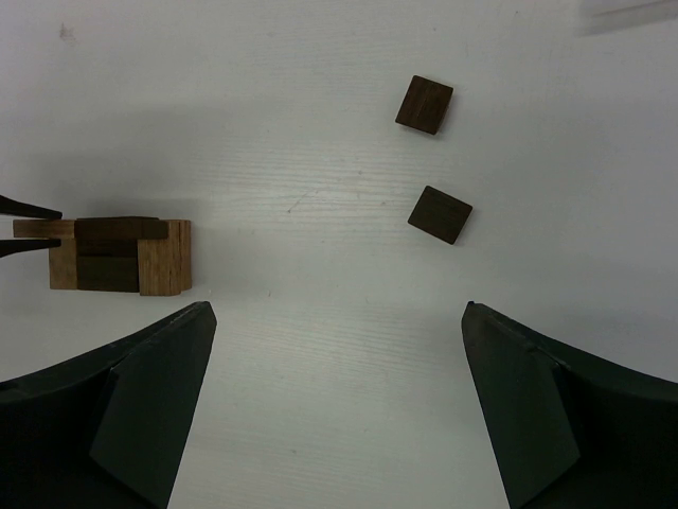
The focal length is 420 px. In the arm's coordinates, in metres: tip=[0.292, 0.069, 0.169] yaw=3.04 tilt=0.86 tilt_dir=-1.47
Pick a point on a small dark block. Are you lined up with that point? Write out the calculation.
Small dark block: at (439, 214)
Spot straight below the gripper: (390, 275)
Error right in the image ≈ 0.036 m
Error up in the image ≈ 0.043 m
Image right, in the arm's axes = (cos(yaw), sin(yaw)) = (cos(3.04), sin(3.04)) = (-0.995, 0.101)
Image up, in the arm's axes = (-sin(yaw), cos(yaw)) = (-0.101, -0.995)
Move = error right × image right + error up × image up = 0.036 × (-0.995, 0.101) + 0.043 × (-0.101, -0.995) = (-0.040, -0.039) m
Goal = tip + move = (0.292, 0.069) + (-0.040, -0.039) = (0.252, 0.030) m
Length of the move = √((-0.040)² + (-0.039)²) = 0.056 m
Lined up (within 0.02 m)? 0.056 ≥ 0.02, so no
